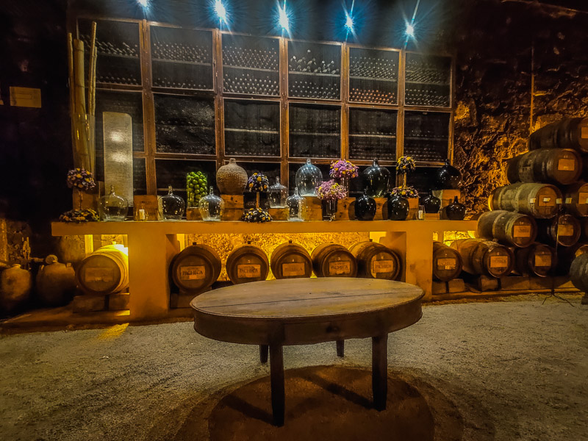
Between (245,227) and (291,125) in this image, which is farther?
(291,125)

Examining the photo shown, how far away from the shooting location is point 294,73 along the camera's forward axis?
400cm

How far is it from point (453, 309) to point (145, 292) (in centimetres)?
320

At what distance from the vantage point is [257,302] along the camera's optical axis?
63.6 inches

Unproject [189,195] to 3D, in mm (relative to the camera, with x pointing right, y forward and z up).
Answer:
(-1267, 3654, 309)

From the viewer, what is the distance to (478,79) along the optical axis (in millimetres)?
4406

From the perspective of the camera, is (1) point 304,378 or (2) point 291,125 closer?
(1) point 304,378

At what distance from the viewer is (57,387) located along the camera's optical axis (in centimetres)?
184

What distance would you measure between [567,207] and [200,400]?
447 cm

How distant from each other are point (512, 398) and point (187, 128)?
402cm

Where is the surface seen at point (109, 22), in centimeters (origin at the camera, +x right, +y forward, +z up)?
(-220, 358, 236)

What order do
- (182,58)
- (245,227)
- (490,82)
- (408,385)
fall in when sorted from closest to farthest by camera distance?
(408,385), (245,227), (182,58), (490,82)

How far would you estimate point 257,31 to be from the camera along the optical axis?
152 inches

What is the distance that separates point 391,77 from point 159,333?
4.24 metres

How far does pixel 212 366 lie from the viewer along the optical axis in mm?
2080

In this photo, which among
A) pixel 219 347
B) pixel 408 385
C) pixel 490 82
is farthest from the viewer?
pixel 490 82

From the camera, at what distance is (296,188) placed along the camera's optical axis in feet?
12.3

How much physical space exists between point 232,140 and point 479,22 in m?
3.98

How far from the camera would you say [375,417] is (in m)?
1.49

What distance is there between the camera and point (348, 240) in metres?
4.28

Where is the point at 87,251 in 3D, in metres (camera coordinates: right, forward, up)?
(-2.54, 3.68, -0.38)

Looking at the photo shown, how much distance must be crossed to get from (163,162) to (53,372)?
2530mm

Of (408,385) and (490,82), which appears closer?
(408,385)
